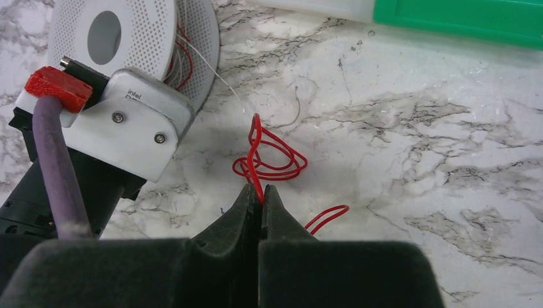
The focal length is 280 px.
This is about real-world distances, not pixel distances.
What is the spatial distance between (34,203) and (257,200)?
0.137 m

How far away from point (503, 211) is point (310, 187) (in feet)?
0.496

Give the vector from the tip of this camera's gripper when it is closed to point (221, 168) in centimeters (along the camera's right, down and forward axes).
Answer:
(-5.2, -0.5, 16.0)

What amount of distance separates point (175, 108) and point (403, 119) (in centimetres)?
18.4

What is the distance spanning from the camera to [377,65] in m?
0.240

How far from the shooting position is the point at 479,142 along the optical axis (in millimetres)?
211

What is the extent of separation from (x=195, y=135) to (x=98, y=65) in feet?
0.400

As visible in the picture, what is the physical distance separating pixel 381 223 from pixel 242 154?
0.498ft

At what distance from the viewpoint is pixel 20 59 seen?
47.0 centimetres

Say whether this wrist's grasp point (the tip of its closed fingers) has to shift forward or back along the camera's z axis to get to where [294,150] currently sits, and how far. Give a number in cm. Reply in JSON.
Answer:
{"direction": "forward", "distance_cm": 12.4}

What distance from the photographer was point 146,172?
15.3cm

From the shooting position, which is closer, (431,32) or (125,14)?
(431,32)

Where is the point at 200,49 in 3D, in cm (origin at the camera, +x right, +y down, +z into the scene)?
(-8.3, -12.1, 31.6)

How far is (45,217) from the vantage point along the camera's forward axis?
15.7cm

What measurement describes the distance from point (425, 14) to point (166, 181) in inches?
12.21

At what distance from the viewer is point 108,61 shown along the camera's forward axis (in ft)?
0.985

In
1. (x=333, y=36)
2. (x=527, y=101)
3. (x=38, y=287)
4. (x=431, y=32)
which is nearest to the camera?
(x=38, y=287)

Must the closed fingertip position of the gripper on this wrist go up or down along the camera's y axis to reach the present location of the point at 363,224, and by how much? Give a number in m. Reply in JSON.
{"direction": "down", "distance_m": 0.043}

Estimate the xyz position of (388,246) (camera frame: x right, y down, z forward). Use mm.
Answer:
(14, 11, 34)

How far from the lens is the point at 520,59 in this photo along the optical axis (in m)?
0.200

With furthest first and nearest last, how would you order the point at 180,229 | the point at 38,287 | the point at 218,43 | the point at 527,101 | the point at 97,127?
the point at 180,229
the point at 218,43
the point at 527,101
the point at 97,127
the point at 38,287

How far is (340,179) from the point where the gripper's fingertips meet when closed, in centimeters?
12.6

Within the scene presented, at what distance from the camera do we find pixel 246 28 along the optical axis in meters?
0.291

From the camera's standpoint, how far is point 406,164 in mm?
233

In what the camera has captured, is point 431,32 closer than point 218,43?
Yes

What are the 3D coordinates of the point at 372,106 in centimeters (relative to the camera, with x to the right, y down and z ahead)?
(8.7, -4.3, 24.2)
